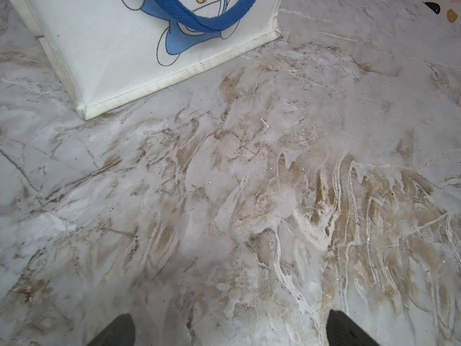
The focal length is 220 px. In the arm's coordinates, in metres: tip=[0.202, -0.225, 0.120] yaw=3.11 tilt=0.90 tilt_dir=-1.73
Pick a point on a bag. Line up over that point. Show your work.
Bag: at (121, 49)
Going straight down, the gripper lands at: (213, 314)
Offset right in the image ≈ -0.108 m
Offset up in the image ≈ 0.234 m
Image right, in the arm's axes = (cos(yaw), sin(yaw)) = (cos(3.11), sin(3.11)) = (-1.000, 0.032)
Image up, in the arm's axes = (-sin(yaw), cos(yaw)) = (-0.032, -1.000)
Move = offset right * image right + offset up * image up = -0.108 * (-1.000, 0.032) + 0.234 * (-0.032, -1.000) = (0.101, -0.237) m
Target = tip + move = (0.202, -0.225) + (0.101, -0.237) = (0.303, -0.462) m
Distance to move = sqrt(0.101^2 + (-0.237)^2) = 0.258 m
Already lined up (within 0.02 m)? 0.258 >= 0.02, so no
